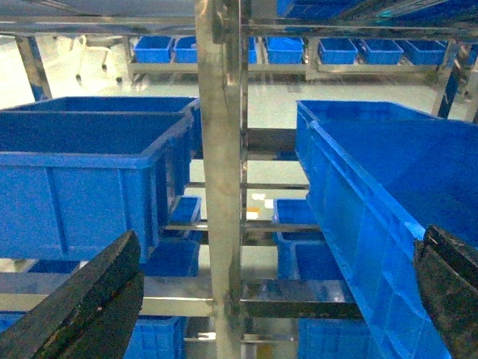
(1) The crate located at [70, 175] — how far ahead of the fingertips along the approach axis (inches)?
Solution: Approx. 12 inches.
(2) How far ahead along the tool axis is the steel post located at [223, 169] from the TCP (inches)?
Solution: About 9 inches along the axis.
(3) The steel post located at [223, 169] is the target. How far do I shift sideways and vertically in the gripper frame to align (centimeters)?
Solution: It's 4 centimeters to the left and 11 centimeters down in the gripper's frame.
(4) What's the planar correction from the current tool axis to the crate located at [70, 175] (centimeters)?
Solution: To center the crate located at [70, 175] on the tool axis, the gripper moves 25 centimeters to the left and 17 centimeters down.
